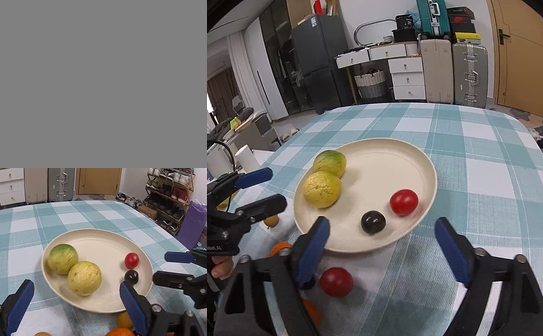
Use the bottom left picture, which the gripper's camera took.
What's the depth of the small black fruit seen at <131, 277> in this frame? About 9.3 inches
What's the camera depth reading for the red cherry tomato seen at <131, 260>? About 10.5 inches
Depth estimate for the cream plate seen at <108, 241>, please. About 12.9 inches
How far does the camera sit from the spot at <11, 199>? About 51.9 inches
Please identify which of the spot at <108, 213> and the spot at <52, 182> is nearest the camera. The spot at <108, 213>
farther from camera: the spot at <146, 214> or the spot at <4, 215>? The spot at <146, 214>
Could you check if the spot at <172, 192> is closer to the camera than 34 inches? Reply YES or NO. NO
